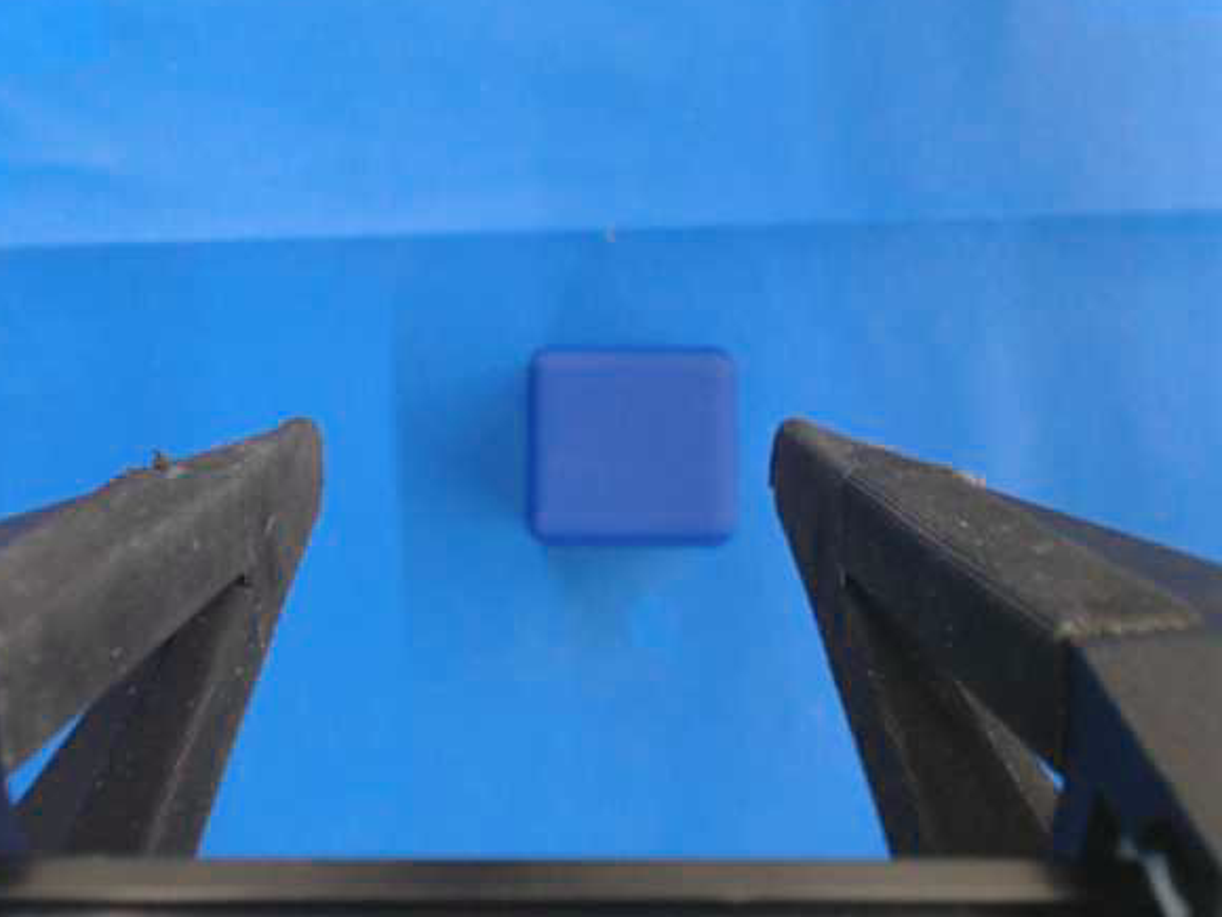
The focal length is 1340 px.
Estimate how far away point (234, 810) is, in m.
0.29
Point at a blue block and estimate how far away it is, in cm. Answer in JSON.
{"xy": [633, 447], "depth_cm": 26.0}
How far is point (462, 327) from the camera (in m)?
0.30
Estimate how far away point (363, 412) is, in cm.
30.0
